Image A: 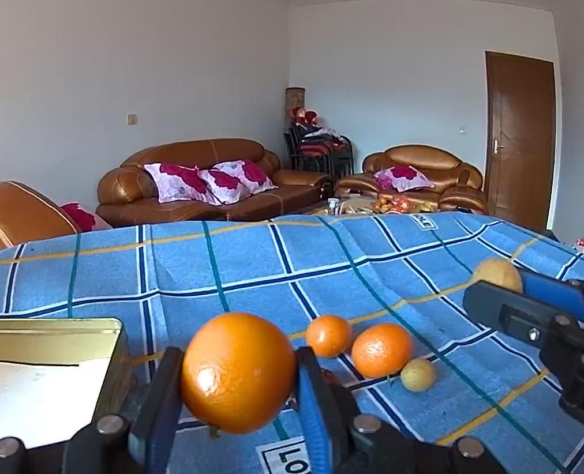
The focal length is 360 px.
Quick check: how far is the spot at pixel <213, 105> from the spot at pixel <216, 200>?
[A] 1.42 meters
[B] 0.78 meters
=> [A]
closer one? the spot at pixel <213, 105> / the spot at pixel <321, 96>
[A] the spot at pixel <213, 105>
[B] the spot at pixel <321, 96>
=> [A]
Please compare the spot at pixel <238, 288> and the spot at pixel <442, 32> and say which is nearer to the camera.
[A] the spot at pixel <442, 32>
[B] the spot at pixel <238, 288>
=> [B]
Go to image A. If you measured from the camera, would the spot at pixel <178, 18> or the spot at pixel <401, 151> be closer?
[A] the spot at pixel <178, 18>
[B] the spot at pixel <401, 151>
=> [A]
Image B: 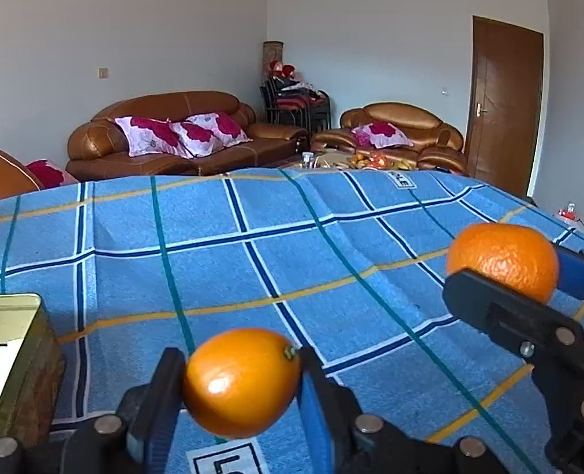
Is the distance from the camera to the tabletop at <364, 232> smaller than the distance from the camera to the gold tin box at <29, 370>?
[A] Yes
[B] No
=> [B]
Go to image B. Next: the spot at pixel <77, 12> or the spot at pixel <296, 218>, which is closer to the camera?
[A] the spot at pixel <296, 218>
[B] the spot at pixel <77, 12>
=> [A]
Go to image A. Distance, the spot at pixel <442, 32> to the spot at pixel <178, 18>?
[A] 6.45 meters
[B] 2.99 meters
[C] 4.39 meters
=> [B]
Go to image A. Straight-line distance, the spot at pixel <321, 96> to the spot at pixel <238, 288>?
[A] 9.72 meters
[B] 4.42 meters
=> [B]
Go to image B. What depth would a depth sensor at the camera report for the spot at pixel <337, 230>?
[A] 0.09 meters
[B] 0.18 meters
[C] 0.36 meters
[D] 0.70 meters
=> [C]
